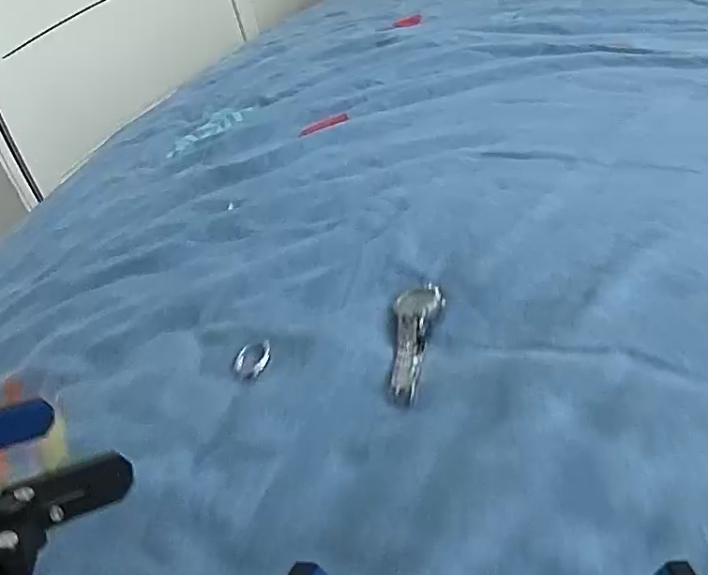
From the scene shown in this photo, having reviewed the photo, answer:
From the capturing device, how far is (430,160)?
386 mm

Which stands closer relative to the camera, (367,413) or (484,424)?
(484,424)

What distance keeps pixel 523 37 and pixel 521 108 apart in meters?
0.215

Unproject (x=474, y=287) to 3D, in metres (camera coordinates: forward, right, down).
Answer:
(0.271, 0.057, 0.000)

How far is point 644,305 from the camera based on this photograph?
22.9 cm

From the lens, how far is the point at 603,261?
0.259 meters

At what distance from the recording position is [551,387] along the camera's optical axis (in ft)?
0.691

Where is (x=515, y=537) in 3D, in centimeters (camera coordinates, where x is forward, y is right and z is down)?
(17.0, 5.1, 8.1)

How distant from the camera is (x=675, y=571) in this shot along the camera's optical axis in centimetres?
8.6

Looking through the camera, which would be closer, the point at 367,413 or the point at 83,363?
the point at 367,413

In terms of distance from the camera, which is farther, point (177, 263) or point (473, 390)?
point (177, 263)

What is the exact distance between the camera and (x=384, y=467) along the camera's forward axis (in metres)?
0.211

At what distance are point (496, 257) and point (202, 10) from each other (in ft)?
4.460

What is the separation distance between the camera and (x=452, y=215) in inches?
12.72

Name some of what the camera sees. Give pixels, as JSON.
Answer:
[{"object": "ring", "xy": [250, 358]}]

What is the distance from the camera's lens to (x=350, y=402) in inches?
9.56

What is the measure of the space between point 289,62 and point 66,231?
0.372 m
